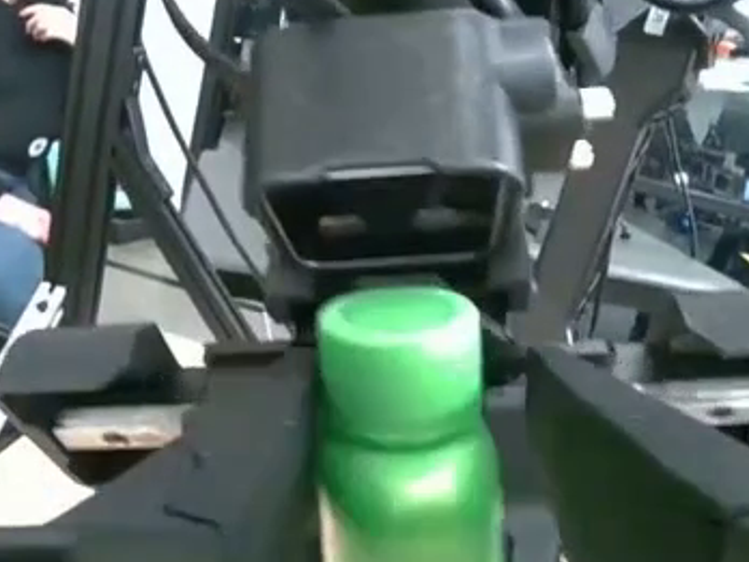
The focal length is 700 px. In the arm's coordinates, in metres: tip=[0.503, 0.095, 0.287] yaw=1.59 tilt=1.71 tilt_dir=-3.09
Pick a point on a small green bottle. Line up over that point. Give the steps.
Small green bottle: pixel (407, 453)
Spot straight below the gripper: (434, 369)
Error right in the image ≈ -0.004 m
Error up in the image ≈ -0.017 m
Image right, in the arm's axes = (cos(yaw), sin(yaw)) = (cos(1.59), sin(1.59)) = (-0.019, 1.000)
Image up, in the arm's axes = (-sin(yaw), cos(yaw)) = (-1.000, -0.019)
Move = error right · image right + error up · image up = -0.004 · (-0.019, 1.000) + (-0.017) · (-1.000, -0.019) = (0.017, -0.004) m
Goal = tip + move = (0.503, 0.095) + (0.017, -0.004) = (0.520, 0.091) m
Length of the move = √(0.017² + (-0.004)²) = 0.017 m
Lined up already (within 0.02 m)? 0.017 < 0.02, so yes
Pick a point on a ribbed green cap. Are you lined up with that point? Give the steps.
Ribbed green cap: pixel (399, 339)
Spot straight below the gripper: (434, 369)
Error right in the image ≈ -0.009 m
Error up in the image ≈ -0.016 m (as if seen from straight overhead; perspective puts the point's pixel above the landing spot)
Image right, in the arm's axes = (cos(yaw), sin(yaw)) = (cos(1.59), sin(1.59)) = (-0.019, 1.000)
Image up, in the arm's axes = (-sin(yaw), cos(yaw)) = (-1.000, -0.019)
Move = error right · image right + error up · image up = -0.009 · (-0.019, 1.000) + (-0.016) · (-1.000, -0.019) = (0.016, -0.009) m
Goal = tip + move = (0.503, 0.095) + (0.016, -0.009) = (0.519, 0.086) m
Length of the move = √(0.016² + (-0.009)²) = 0.018 m
Lined up (within 0.02 m)? 0.018 < 0.02, so yes
